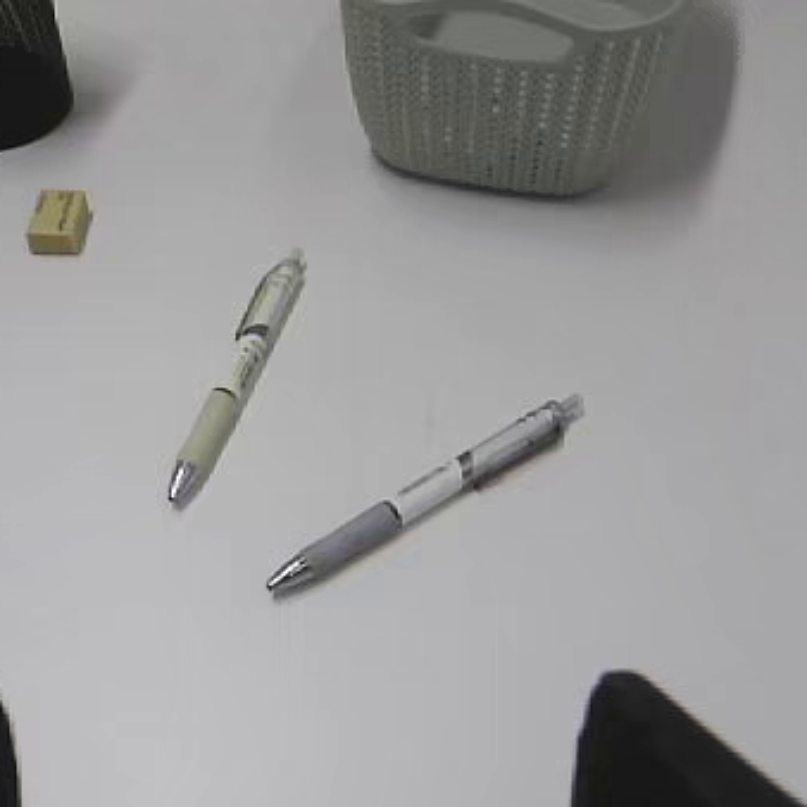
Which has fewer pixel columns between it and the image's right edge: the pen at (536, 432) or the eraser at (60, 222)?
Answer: the pen
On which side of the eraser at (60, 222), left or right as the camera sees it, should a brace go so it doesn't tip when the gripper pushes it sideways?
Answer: left
